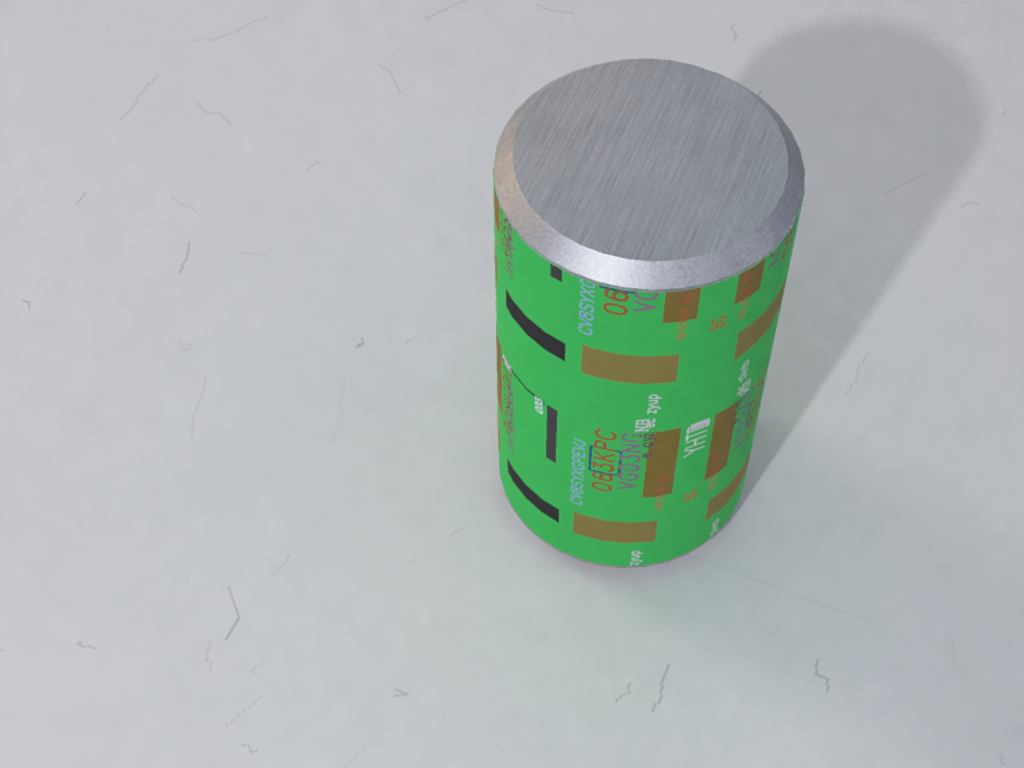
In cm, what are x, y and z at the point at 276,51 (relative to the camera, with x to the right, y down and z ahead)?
(-7.7, -10.8, 54.4)

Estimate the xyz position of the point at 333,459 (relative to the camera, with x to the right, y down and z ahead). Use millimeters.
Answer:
(-48, 20, 452)

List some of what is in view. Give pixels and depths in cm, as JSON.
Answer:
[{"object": "can", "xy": [637, 302], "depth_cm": 33.8}]

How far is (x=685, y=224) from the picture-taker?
0.339m

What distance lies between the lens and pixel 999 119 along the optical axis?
52.5 centimetres

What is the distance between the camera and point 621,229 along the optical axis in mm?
339

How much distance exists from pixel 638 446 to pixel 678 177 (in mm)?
67

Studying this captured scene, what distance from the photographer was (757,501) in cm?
44.4

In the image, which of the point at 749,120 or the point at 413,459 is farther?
the point at 413,459

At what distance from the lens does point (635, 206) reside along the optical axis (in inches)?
13.48

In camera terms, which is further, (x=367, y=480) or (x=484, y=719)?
(x=367, y=480)

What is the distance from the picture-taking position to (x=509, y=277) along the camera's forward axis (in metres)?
0.361

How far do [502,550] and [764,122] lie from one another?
0.139m

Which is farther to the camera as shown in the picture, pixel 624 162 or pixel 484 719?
pixel 484 719

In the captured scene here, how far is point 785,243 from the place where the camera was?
0.346m

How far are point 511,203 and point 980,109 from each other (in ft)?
0.786

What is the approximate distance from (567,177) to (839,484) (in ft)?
0.471

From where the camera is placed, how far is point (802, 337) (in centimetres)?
47.5
